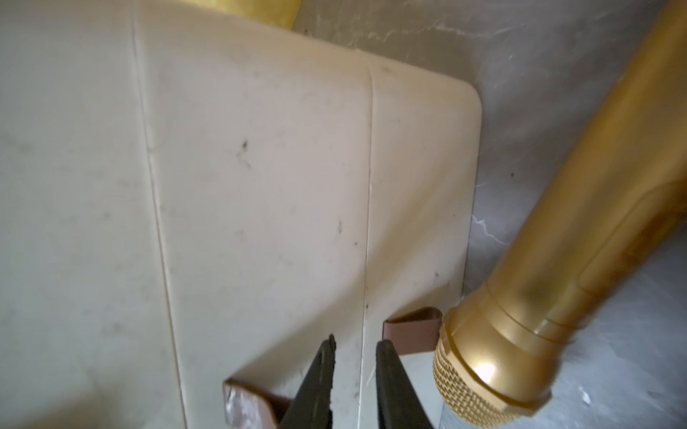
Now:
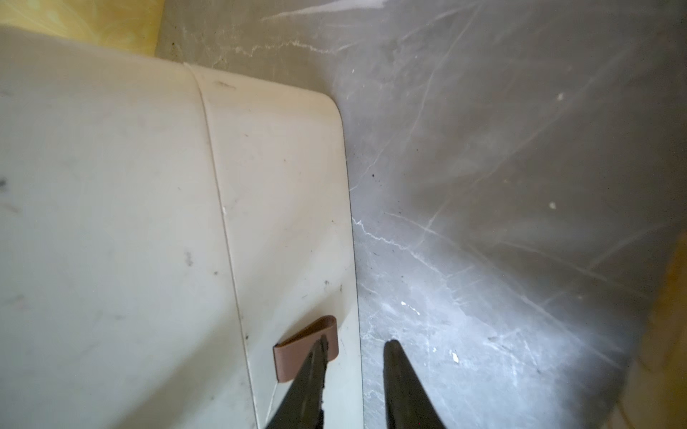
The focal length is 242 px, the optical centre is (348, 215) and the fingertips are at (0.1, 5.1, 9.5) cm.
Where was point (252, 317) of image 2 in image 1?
[373, 290]
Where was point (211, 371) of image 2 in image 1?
[337, 326]
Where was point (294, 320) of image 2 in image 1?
[404, 302]
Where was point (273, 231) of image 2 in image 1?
[400, 211]
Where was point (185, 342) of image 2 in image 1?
[325, 296]
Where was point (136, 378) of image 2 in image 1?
[292, 314]
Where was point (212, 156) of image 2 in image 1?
[370, 137]
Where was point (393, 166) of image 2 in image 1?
[543, 167]
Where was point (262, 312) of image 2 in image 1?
[381, 288]
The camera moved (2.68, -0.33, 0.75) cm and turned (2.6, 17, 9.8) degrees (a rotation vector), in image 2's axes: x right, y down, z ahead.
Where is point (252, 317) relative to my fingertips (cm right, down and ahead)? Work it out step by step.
Match in image 1: (373, 290)
Lens distortion: small
Corrected for the turn = (373, 290) rotated by (-2.6, -17, -9.8) degrees = (314, 303)
Disparity in x = 314 - 252 = 62 px
Pixels from centre = 314 - 348 = -34 px
Depth = (focal length × move right - pixels from centre × move ahead) / disparity = (242 × 2.68 - (-34) × 0.75) / 62 = (648.56 - (-25.5)) / 62 = 674.06 / 62 = 10.9 cm
Right of the camera ≈ -4.4 cm
Down from the camera ≈ 4.3 cm
From the fingertips = (right, down, depth) - fingertips = (-4.4, 4.3, 10.9) - (0.1, 5.1, 9.5) = (-4.5, -0.8, 1.4) cm
If I closed now, would that point be between the fingertips? no
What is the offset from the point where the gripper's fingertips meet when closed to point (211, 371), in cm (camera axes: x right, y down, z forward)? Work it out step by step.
Match in image 1: (337, 326)
Lens distortion: small
Corrected for the turn = (337, 326) rotated by (-2.6, -17, -9.8) degrees = (283, 352)
Disparity in x = 283 - 211 = 72 px
Pixels from centre = 283 - 348 = -65 px
Depth = (focal length × move right - pixels from centre × move ahead) / disparity = (242 × 2.68 - (-65) × 0.75) / 72 = (648.56 - (-48.75)) / 72 = 697.31 / 72 = 9.7 cm
Right of the camera ≈ -5.5 cm
Down from the camera ≈ 5.9 cm
From the fingertips = (right, down, depth) - fingertips = (-5.5, 5.9, 9.7) - (0.1, 5.1, 9.5) = (-5.6, 0.8, 0.2) cm
If I closed now, would that point be between the fingertips? no
